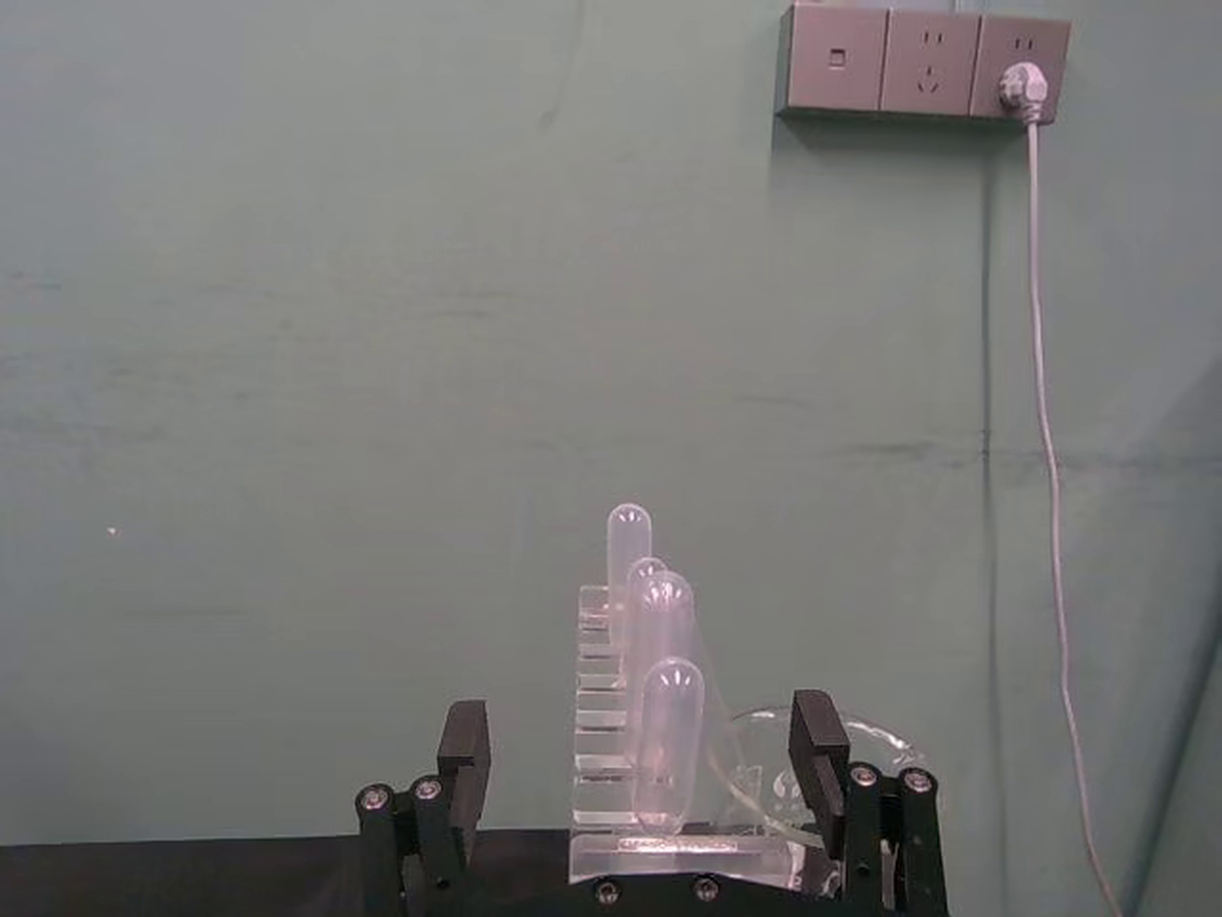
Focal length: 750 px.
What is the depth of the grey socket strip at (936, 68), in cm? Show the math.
True size ≈ 25.8 cm
Opposite edges: (779, 56), (1060, 78)
Size in pixels = √((1060 − 779)² + (78 − 56)²) = 282 px
Distance from the camera = focal length × true size ÷ size in pixels = 750 × 25.8 ÷ 282 = 68.6 cm
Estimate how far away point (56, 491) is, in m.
0.716
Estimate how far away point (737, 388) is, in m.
0.745
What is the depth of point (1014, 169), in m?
0.726
